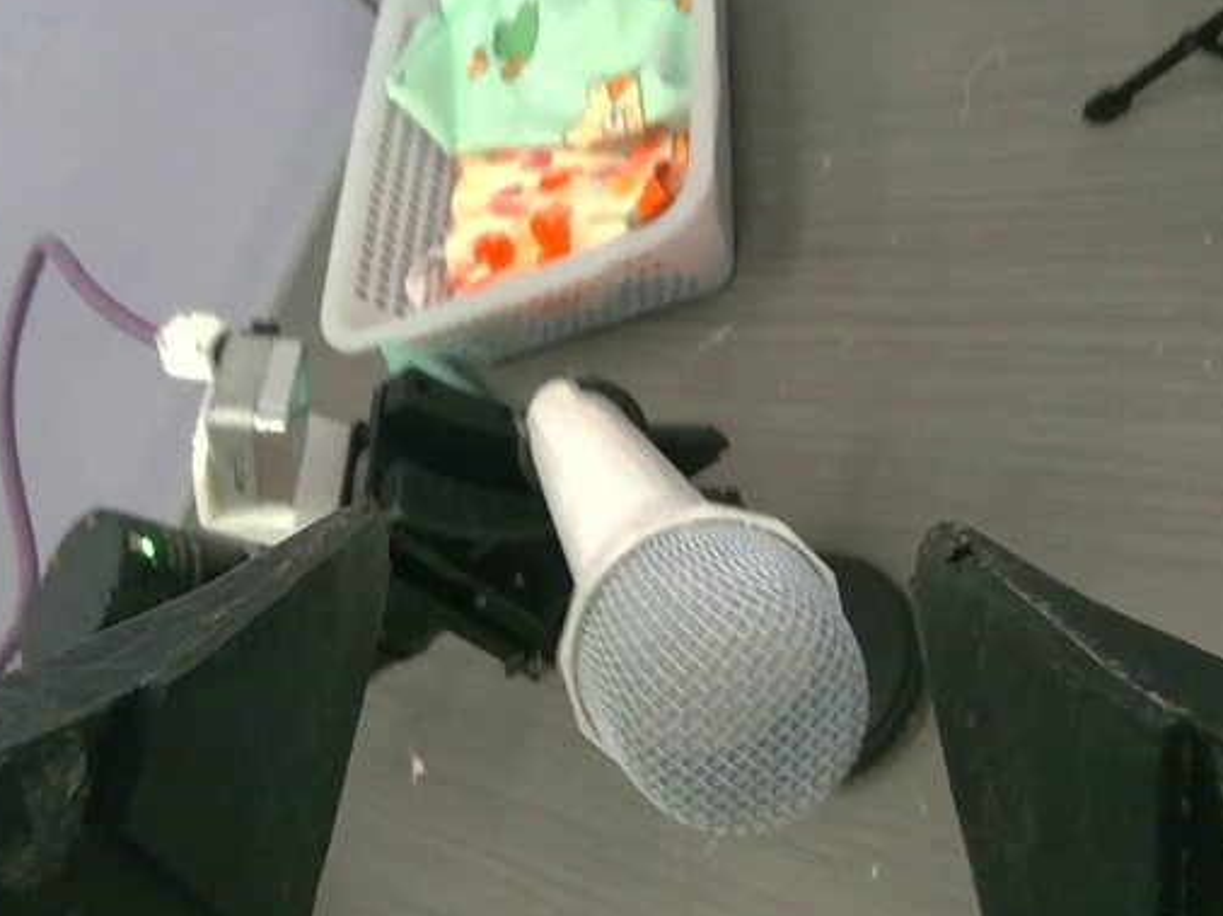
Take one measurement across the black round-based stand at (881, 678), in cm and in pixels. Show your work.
Real span ≈ 8.5 cm
Opposite edges: (866, 561), (891, 750)
Span in the image = √((891 − 866)² + (750 − 561)²) = 191 px
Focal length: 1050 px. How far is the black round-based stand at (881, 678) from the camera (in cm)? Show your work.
Depth = focal length × real span ÷ span in the image = 1050 × 8.5 ÷ 191 = 46.7 cm
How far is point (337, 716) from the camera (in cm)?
13.0
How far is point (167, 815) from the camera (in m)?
0.086
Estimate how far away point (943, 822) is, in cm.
42.9
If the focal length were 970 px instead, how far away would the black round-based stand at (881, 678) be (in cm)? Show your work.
Depth = focal length × real span ÷ span in the image = 970 × 8.5 ÷ 191 = 43.2 cm
